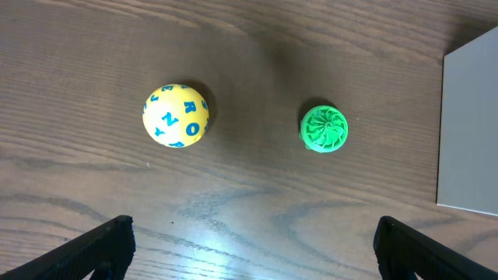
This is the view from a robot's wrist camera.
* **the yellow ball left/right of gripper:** Left
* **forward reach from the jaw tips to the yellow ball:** 15 centimeters
